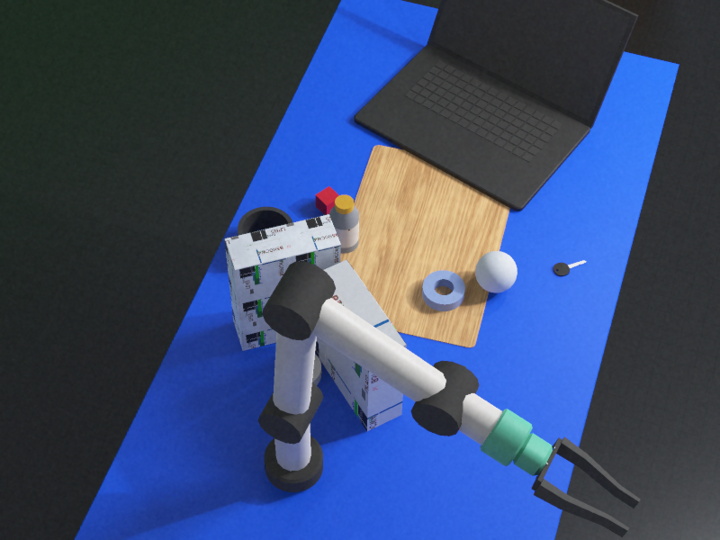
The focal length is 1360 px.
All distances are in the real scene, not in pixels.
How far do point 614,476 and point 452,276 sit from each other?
1045mm

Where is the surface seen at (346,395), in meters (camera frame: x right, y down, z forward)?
(-0.020, 0.189, 2.055)

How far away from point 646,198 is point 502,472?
168.2cm

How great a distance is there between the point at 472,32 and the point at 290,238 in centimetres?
68.1

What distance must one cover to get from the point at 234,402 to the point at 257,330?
0.115 metres

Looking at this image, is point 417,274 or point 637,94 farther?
point 637,94

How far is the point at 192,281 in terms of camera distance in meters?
3.342

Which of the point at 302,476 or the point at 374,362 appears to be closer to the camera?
the point at 374,362

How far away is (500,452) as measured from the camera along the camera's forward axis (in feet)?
5.572

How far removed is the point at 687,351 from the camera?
3.236 m

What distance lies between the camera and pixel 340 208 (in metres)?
2.159

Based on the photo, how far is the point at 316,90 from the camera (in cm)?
246.0

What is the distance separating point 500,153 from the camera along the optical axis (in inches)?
92.84

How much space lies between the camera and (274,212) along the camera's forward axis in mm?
2231

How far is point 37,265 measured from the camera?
3.366 meters

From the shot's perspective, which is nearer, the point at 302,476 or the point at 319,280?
the point at 319,280

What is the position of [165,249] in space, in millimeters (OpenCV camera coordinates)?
(-485, -50, 3400)
